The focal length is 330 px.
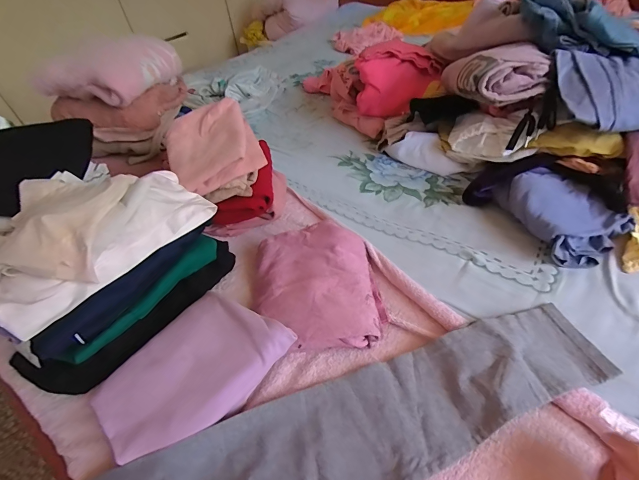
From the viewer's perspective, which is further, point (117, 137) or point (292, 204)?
point (117, 137)

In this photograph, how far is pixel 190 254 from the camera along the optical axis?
51.6 centimetres

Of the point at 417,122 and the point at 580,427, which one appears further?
the point at 417,122

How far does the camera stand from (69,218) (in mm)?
423

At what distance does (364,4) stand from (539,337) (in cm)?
237.5

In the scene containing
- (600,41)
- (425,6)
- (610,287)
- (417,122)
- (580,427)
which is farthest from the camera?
(425,6)

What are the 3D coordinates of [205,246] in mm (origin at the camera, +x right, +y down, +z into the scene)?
(-186, 11, 536)

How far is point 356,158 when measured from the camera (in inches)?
32.35

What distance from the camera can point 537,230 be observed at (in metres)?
0.541

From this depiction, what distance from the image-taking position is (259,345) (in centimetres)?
40.3

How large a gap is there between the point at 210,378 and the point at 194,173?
0.336 metres

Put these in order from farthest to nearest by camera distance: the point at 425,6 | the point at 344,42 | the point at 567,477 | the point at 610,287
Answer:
the point at 425,6 > the point at 344,42 > the point at 610,287 > the point at 567,477

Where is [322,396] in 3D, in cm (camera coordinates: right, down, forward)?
(0.3, 18.6, 39.3)

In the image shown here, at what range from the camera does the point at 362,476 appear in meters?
0.335

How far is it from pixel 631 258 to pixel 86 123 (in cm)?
98.4

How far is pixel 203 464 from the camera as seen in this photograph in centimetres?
36.1

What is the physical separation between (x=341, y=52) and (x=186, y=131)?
3.774 feet

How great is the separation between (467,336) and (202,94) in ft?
3.954

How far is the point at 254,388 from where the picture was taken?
1.356 feet

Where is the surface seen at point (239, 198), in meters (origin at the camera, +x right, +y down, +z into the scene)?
(-0.144, -0.075, 0.590)

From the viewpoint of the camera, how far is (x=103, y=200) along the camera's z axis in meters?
0.455

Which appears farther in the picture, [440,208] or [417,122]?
[417,122]

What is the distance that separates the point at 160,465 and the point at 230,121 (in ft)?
1.741
